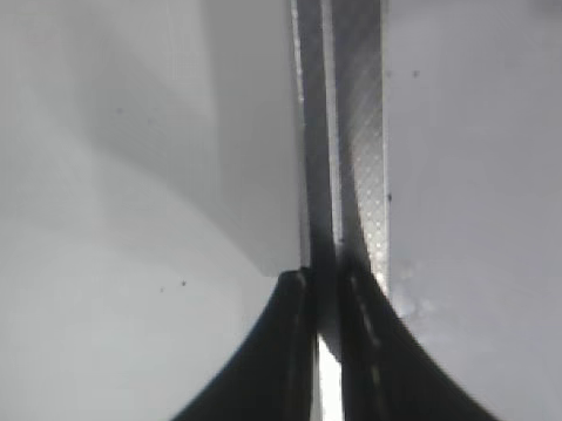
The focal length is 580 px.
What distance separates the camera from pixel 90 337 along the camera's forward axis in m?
0.130

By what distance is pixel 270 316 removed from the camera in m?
0.099

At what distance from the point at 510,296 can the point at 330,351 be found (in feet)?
0.137

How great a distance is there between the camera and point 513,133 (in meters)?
0.111

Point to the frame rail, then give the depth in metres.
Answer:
[352,90], 0.108 metres

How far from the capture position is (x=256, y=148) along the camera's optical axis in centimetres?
11.3

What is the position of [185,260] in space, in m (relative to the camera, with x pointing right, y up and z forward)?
(-0.020, -0.010, 0.123)

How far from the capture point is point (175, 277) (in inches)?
4.92

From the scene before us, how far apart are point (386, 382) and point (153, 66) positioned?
6.8 cm

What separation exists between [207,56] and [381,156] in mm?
39

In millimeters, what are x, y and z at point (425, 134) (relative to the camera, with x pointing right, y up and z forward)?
(28, 15, 112)

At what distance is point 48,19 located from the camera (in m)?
0.102

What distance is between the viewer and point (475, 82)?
4.23 inches

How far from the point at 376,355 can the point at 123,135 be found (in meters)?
0.062

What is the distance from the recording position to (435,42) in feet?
0.342
